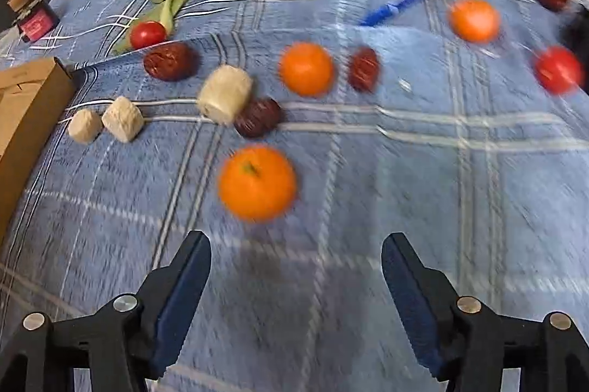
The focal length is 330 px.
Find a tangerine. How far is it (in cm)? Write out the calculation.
Location: (259, 181)
Endpoints: (219, 192), (294, 174)
Span in the image = sqrt((294 - 219)^2 + (192 - 174)^2) = 77 px
True span ≈ 3.5 cm
Depth = focal length * true span / span in the image = 330 * 3.5 / 77 = 15.0 cm
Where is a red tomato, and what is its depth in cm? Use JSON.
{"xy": [558, 68], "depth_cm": 14.6}
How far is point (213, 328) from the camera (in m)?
0.136
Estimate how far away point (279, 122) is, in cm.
19.0
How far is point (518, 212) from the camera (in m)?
0.132
